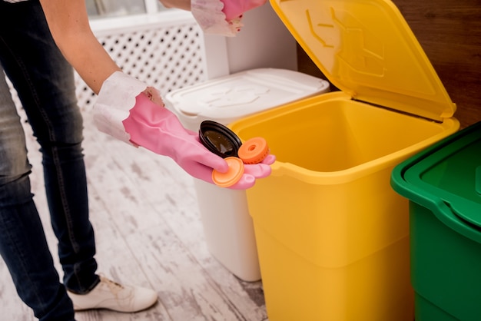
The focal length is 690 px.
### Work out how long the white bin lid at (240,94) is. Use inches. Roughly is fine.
Maybe 16 inches.

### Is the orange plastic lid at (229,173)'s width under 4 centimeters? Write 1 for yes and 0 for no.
0

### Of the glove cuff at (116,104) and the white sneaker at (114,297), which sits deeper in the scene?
The white sneaker, by depth.

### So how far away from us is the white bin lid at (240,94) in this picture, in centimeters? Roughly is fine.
It's roughly 166 centimeters from the lens.

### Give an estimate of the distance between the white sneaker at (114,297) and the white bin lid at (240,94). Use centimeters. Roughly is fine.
Approximately 58 centimeters.

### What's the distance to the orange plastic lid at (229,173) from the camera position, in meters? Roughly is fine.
1.12 meters, roughly.

